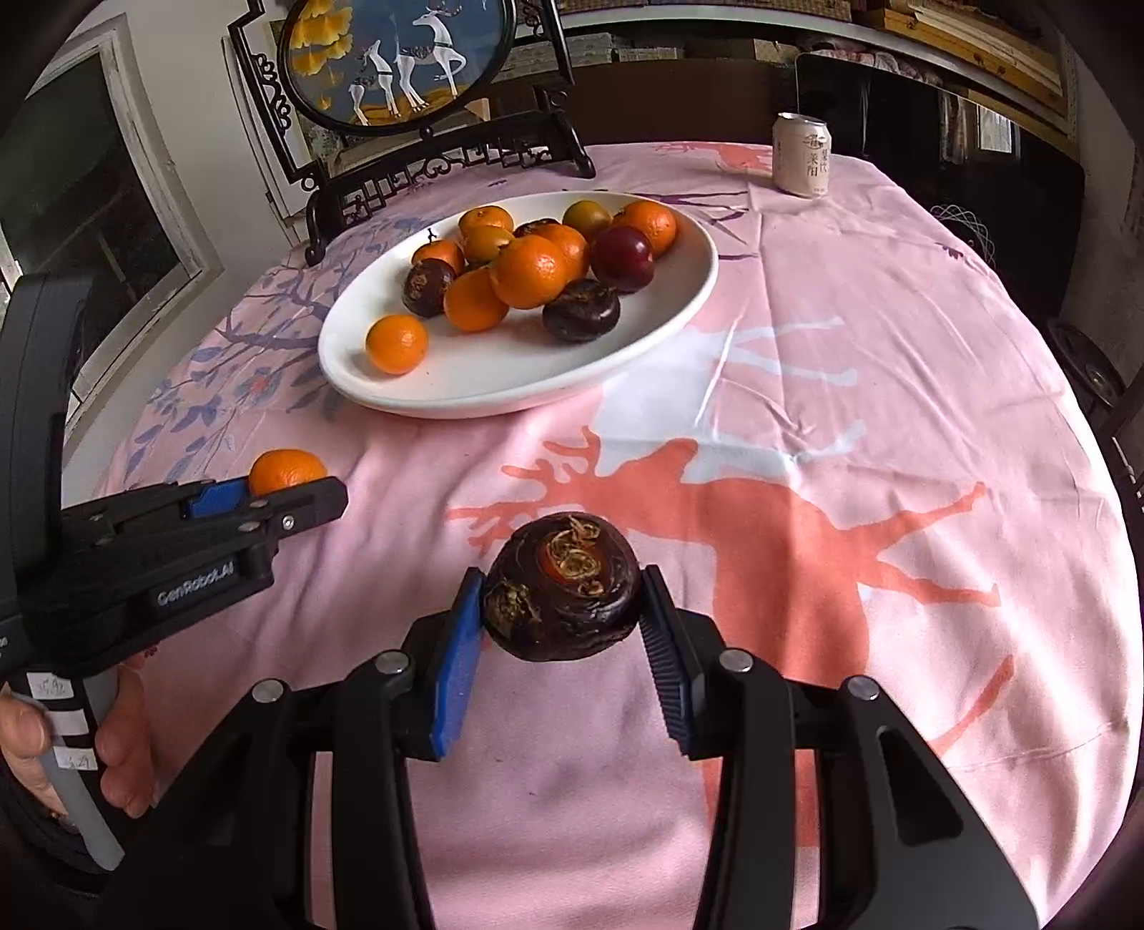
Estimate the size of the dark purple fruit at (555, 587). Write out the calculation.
Physical size: about 4.0 cm
Endpoints: (483, 590), (640, 584)
Size in the image = sqrt((640 - 483)^2 + (590 - 584)^2) = 157 px
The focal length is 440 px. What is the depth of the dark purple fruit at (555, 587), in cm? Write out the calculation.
Depth = focal length * physical size / size in the image = 440 * 4.0 / 157 = 11.2 cm
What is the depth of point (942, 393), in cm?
16.6
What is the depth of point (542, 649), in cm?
10.3
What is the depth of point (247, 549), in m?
0.097
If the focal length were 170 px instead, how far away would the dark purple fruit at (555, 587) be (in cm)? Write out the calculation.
Depth = focal length * physical size / size in the image = 170 * 4.0 / 157 = 4.3 cm
